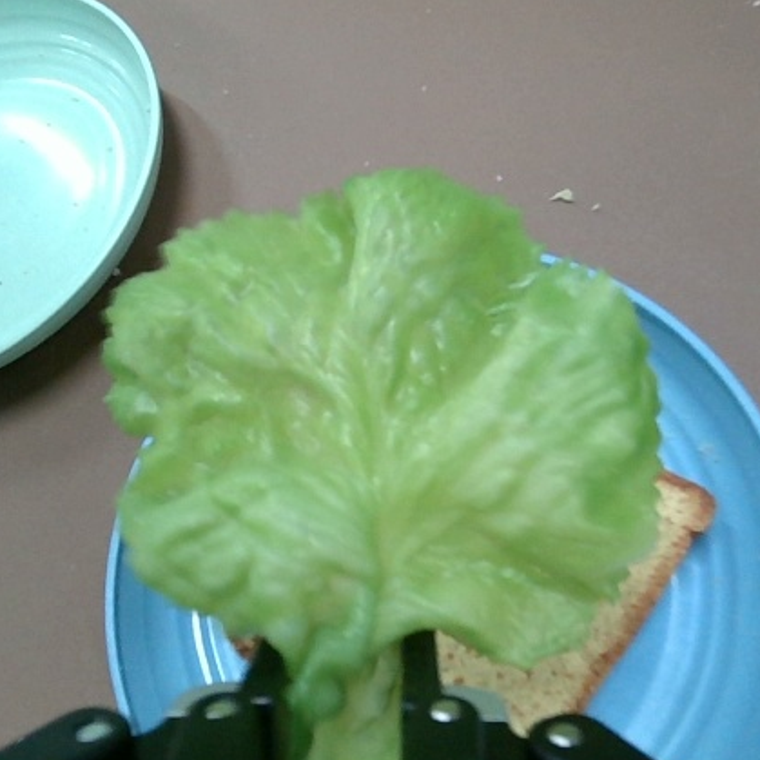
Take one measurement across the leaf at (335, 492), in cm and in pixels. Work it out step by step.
Physical size ≈ 10.2 cm
Endpoints: (154, 588), (640, 333)
Size in the image = √((640 - 154)² + (588 - 333)²) = 549 px
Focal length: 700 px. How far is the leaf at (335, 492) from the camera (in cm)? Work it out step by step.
Distance = focal length · physical size / size in the image = 700 · 10.2 / 549 = 13.0 cm
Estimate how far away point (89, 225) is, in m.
0.292
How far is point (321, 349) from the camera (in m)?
0.134
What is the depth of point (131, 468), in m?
0.257
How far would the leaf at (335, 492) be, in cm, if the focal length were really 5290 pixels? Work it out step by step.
Distance = focal length · physical size / size in the image = 5290 · 10.2 / 549 = 98.3 cm
